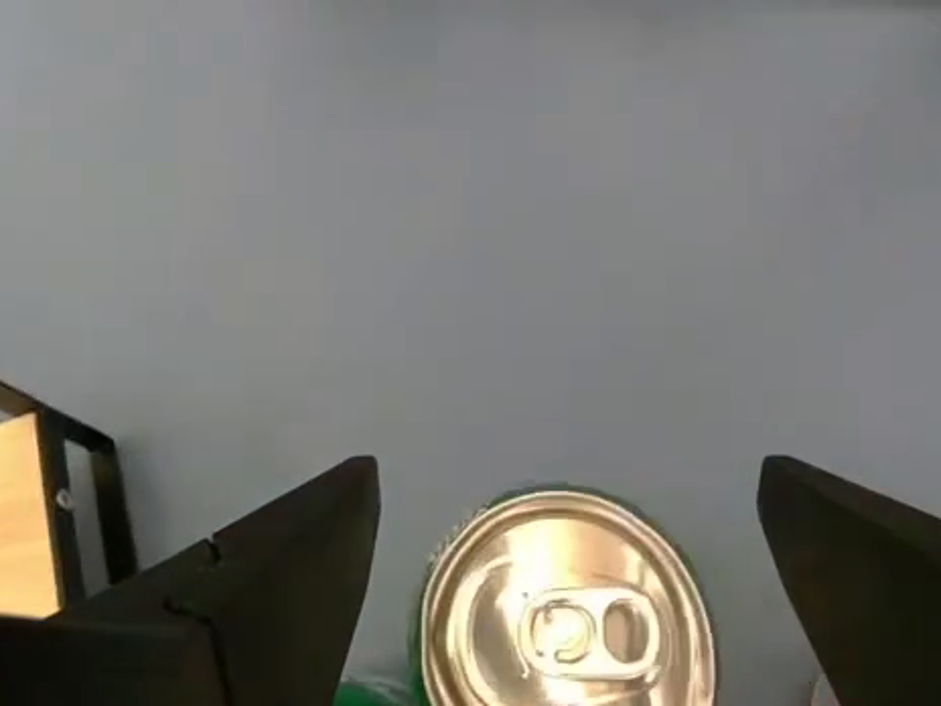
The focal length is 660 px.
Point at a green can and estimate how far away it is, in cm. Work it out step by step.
Pixel: (562, 629)
Opposite edges: (420, 609), (704, 609)
Size in pixels = 704 - 420 = 284 px
True size: about 5.2 cm
Depth = focal length * true size / size in pixels = 660 * 5.2 / 284 = 12.1 cm
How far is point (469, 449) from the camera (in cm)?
26.3
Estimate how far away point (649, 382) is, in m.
0.270
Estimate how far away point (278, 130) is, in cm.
33.4
